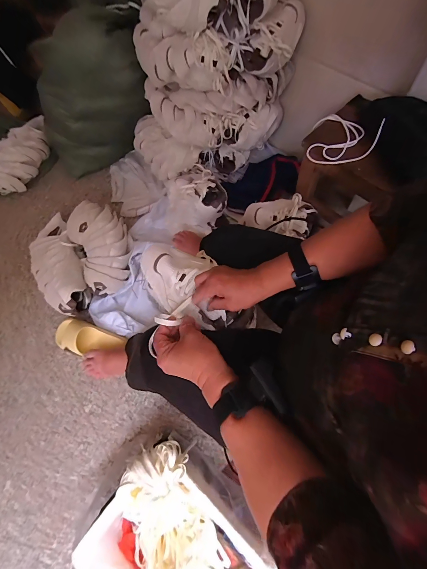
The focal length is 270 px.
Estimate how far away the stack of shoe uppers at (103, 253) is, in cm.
94.8
